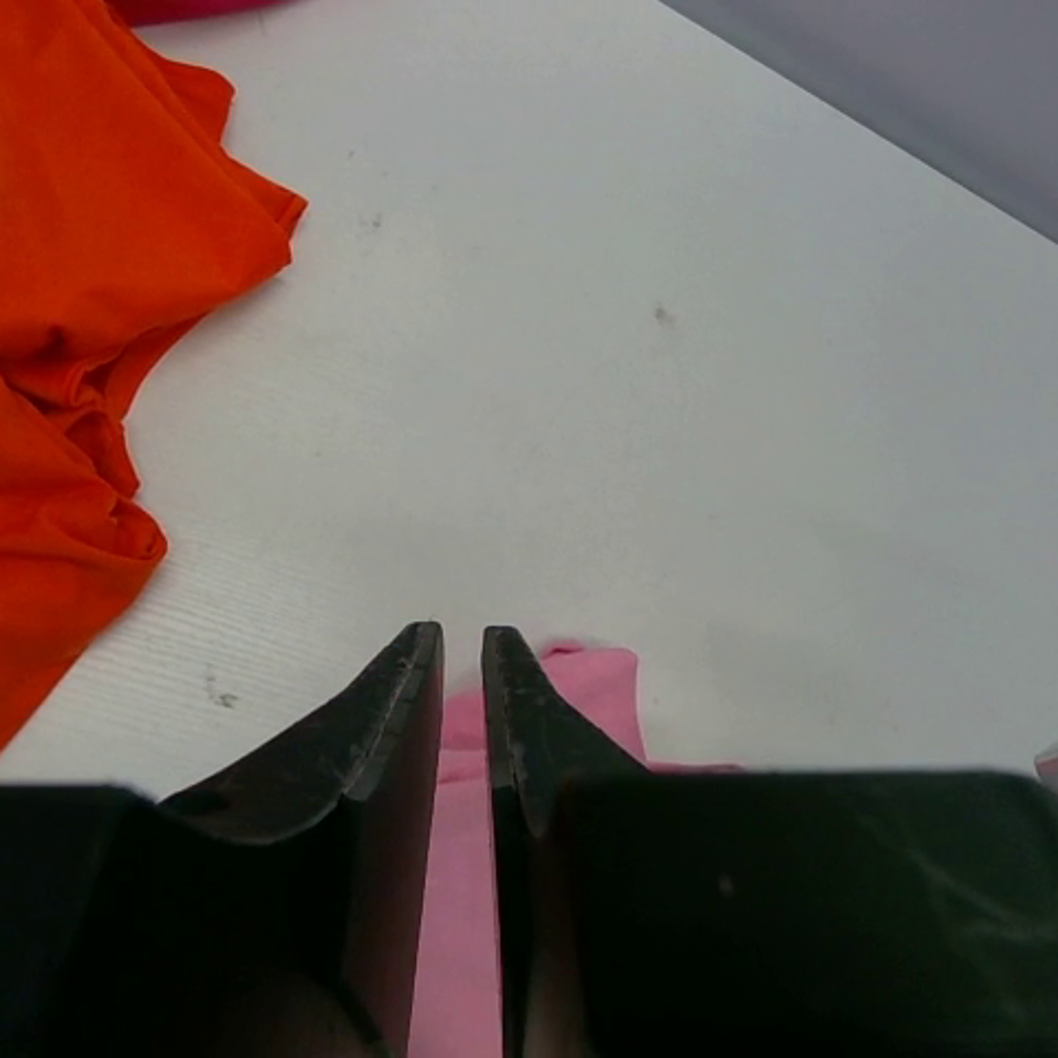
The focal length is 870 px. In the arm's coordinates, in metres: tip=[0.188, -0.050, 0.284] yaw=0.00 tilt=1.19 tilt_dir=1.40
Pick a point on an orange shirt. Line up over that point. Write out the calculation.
Orange shirt: at (27, 208)
Where the gripper would land: (245, 729)
Gap right in the image ≈ -0.115 m
Gap up in the image ≈ 0.207 m
Image right, in the arm's axes = (cos(yaw), sin(yaw)) = (cos(0.00), sin(0.00)) = (1.000, 0.000)
Image up, in the arm's axes = (-sin(yaw), cos(yaw)) = (0.000, 1.000)
Move = gap right × image right + gap up × image up = -0.115 × (1.000, 0.000) + 0.207 × (0.000, 1.000) = (-0.115, 0.207) m
Goal = tip + move = (0.188, -0.050) + (-0.115, 0.207) = (0.073, 0.157) m
Distance to move = √((-0.115)² + 0.207²) = 0.237 m
Lined up to begin with (within 0.02 m)? 0.237 ≥ 0.02, so no
